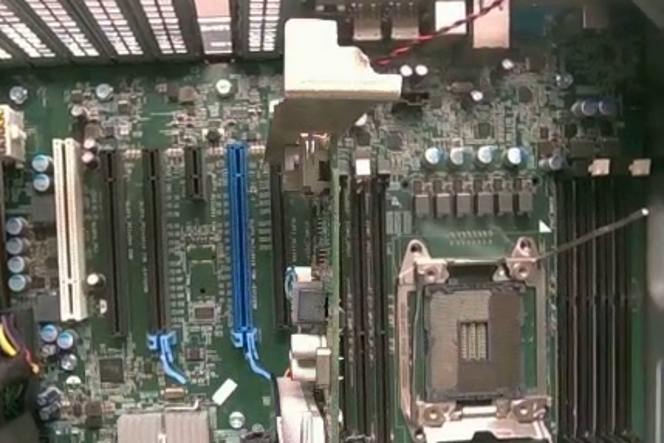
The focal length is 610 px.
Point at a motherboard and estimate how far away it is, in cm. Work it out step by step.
Position in the image: (200, 279)
Endpoints: (36, 321), (642, 288)
Size in pixels = sqrt((642 - 36)**2 + (321 - 288)**2) = 607 px
Physical size ~ 30.6 cm
Depth = focal length * physical size / size in pixels = 610 * 30.6 / 607 = 30.8 cm
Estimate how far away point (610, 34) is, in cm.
30.4
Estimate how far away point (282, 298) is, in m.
0.301
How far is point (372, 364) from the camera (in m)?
0.306
